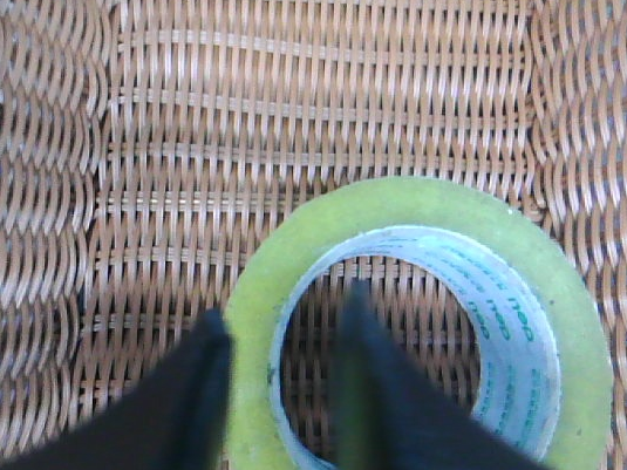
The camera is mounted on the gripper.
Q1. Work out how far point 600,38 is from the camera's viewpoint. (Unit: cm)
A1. Around 21.8 centimeters.

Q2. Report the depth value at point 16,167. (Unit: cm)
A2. The depth is 17.8 centimeters.

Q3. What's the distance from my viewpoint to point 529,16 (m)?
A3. The depth is 0.248 meters.

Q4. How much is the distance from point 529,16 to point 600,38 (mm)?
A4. It's about 39 millimeters.

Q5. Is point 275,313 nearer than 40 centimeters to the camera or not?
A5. Yes.

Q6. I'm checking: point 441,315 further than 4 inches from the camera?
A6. Yes.

